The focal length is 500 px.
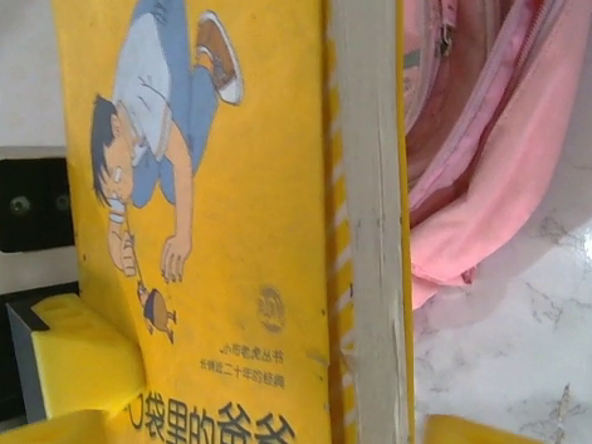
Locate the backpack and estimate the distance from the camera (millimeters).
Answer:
[490,105], 258 millimeters

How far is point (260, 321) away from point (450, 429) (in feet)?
0.13

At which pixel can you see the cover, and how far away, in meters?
(225,255), 0.110 meters

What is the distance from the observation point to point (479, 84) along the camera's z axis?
258 millimetres

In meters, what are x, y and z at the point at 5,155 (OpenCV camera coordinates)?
(-0.116, -0.027, 0.190)

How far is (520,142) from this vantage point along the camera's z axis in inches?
10.26

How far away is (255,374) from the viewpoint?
4.10 inches

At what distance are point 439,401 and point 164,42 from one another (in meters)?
0.30

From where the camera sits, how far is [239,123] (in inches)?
4.01

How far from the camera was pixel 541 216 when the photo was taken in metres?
0.29

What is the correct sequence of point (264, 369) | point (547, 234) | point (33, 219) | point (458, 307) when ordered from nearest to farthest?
point (264, 369)
point (33, 219)
point (547, 234)
point (458, 307)

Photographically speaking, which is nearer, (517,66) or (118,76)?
(118,76)

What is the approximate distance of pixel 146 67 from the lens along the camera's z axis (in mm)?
130

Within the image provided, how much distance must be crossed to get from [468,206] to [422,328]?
0.400 feet

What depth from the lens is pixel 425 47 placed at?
11.20 inches

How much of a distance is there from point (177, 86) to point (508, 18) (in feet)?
0.65

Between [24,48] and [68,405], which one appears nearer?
[68,405]

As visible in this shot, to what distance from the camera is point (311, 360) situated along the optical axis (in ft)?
0.30

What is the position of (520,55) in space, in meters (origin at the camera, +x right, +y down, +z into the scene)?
(0.109, -0.081, 0.251)
